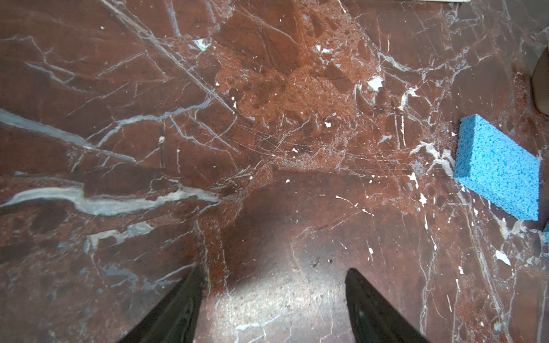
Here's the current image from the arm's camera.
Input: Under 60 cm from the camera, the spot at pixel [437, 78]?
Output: yes
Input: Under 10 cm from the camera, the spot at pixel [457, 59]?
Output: no
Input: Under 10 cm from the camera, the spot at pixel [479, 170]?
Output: no
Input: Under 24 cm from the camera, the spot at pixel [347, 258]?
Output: yes
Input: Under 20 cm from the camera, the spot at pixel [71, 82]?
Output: yes
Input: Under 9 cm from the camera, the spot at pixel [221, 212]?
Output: no
